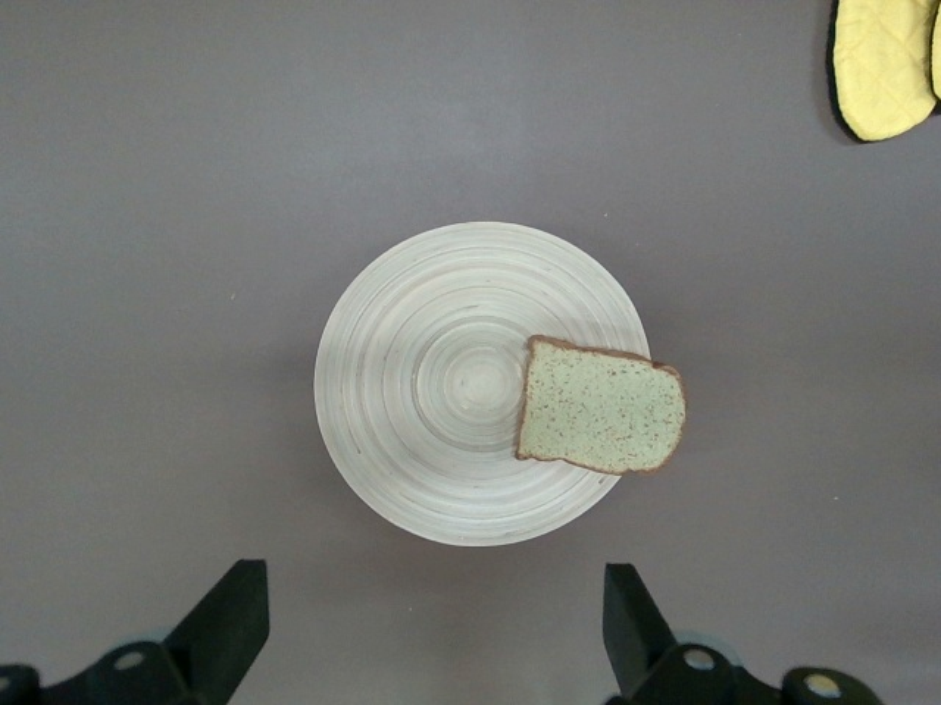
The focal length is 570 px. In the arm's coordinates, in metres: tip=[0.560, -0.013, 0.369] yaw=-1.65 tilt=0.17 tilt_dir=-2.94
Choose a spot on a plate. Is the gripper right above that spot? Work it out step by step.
Plate: at (427, 334)
Where the gripper would land: (444, 328)
Gap right in the picture ≈ -0.016 m
Gap up in the picture ≈ -0.004 m
Picture right, in the arm's axes = (cos(yaw), sin(yaw)) = (cos(-1.65), sin(-1.65)) = (-0.079, -0.997)
Picture up, in the arm's axes = (-sin(yaw), cos(yaw)) = (0.997, -0.079)
Move = gap right * picture right + gap up * picture up = -0.016 * (-0.079, -0.997) + (-0.004) * (0.997, -0.079) = (-0.003, 0.016) m
New position = tip + move = (0.560, -0.013) + (-0.003, 0.016) = (0.557, 0.003) m
Distance to move = sqrt((-0.003)^2 + 0.016^2) = 0.016 m
Lined up (within 0.02 m)? 0.016 < 0.02, so yes
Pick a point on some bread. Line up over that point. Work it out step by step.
Bread: at (603, 410)
Where the gripper would land: (444, 328)
Gap right in the picture ≈ 0.138 m
Gap up in the picture ≈ -0.069 m
Picture right, in the arm's axes = (cos(yaw), sin(yaw)) = (cos(-1.65), sin(-1.65)) = (-0.079, -0.997)
Picture up, in the arm's axes = (-sin(yaw), cos(yaw)) = (0.997, -0.079)
Move = gap right * picture right + gap up * picture up = 0.138 * (-0.079, -0.997) + (-0.069) * (0.997, -0.079) = (-0.080, -0.132) m
New position = tip + move = (0.560, -0.013) + (-0.080, -0.132) = (0.480, -0.145) m
Distance to move = sqrt((-0.080)^2 + (-0.132)^2) = 0.154 m
Lined up before the move (within 0.02 m)? 0.154 >= 0.02, so no
